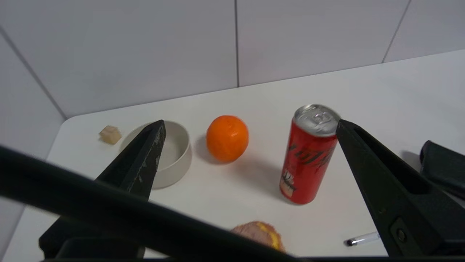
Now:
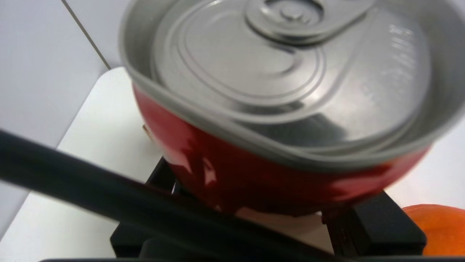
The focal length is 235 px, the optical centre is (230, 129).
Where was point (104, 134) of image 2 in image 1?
[74, 146]
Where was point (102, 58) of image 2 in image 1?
[61, 113]
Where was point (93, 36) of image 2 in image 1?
[56, 97]
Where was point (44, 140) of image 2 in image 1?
[38, 154]
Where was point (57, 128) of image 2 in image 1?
[43, 149]
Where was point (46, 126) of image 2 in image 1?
[38, 146]
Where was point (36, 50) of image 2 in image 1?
[30, 105]
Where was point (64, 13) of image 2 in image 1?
[40, 86]
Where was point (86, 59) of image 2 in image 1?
[53, 110]
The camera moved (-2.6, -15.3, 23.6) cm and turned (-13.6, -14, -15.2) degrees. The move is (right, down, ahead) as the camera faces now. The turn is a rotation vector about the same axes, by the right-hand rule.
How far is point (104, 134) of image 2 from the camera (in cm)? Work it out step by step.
In image 1: (74, 146)
Lens distortion: small
Corrected for the turn = (74, 146) rotated by (13.6, 14, 15.2) degrees = (151, 61)
Shift in y = 61 - 134 = -73 px
Pixels from centre = 61 - 129 = -68 px
Depth = (focal length * move down - pixels from centre * move ahead) / shift = (235 * (-15.3) - (-68) * 23.6) / (-73) = (-3595.5 - (-1604.8)) / (-73) = -1990.7 / (-73) = 27.3 cm
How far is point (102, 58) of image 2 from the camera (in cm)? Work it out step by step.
In image 1: (61, 113)
Lens distortion: small
Corrected for the turn = (61, 113) rotated by (13.6, 14, 15.2) degrees = (145, 27)
Shift in x = 145 - 102 = 43 px
Pixels from centre = 145 - 230 = -85 px
Depth = (focal length * move right - pixels from centre * move ahead) / shift = (235 * (-2.6) - (-85) * 23.6) / 43 = (-611 - (-2006)) / 43 = 1395 / 43 = 32.4 cm
